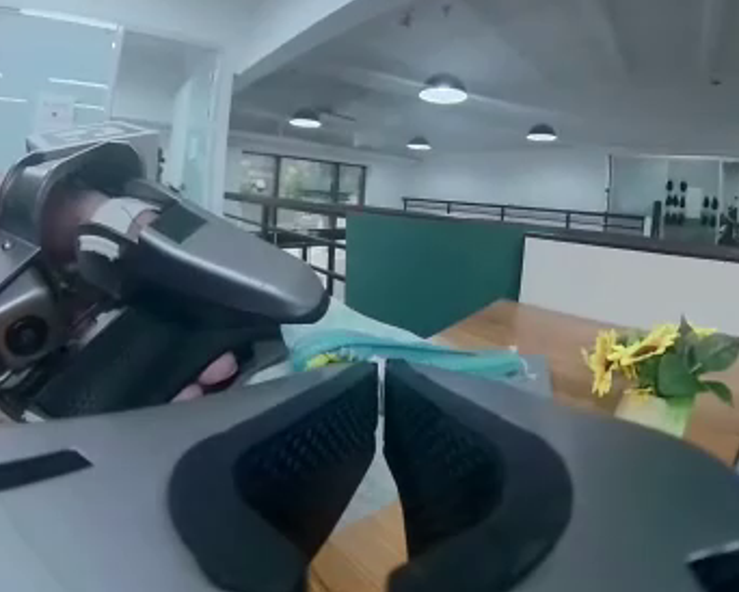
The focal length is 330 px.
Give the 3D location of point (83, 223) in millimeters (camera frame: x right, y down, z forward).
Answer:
(-123, -23, 113)

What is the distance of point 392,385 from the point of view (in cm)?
10.8

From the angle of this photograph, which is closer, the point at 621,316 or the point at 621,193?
the point at 621,316

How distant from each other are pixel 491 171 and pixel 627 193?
95.53 inches

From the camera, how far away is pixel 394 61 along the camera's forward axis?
3.451 metres

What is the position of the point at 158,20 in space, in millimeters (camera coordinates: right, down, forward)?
(-1728, -2013, 1692)

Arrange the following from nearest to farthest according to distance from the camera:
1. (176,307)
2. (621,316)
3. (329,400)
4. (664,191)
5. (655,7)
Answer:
(329,400) → (176,307) → (621,316) → (655,7) → (664,191)

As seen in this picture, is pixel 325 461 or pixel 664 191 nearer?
pixel 325 461

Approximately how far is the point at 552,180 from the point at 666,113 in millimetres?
2177

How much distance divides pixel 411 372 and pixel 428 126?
5383mm

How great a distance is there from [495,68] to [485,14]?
1.122 metres

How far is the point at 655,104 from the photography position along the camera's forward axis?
131.39 inches

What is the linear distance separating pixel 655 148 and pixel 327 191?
5437 millimetres

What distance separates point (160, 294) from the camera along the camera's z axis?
125 millimetres

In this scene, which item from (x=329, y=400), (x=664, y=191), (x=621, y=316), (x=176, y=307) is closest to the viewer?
(x=329, y=400)

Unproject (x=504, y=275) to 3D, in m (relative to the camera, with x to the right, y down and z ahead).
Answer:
(0.417, -0.051, 0.971)

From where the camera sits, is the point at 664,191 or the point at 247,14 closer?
the point at 247,14

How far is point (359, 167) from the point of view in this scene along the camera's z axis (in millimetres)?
5166

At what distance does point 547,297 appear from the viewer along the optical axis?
86.9 centimetres

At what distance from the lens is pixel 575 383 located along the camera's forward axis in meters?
0.533

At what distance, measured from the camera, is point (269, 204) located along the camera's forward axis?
88.76 inches

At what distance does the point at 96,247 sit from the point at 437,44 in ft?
13.900

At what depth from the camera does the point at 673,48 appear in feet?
7.306
